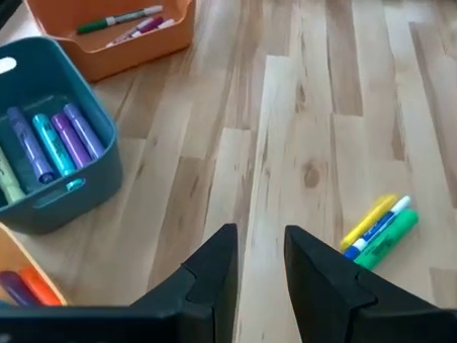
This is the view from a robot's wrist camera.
- Would the teal bin located at x=44, y=84 survive a crop that discards the right half of the image?
- yes
- If the centre marker had to be moved to sit on the orange bin located at x=100, y=61, should the marker go right or left?
- left
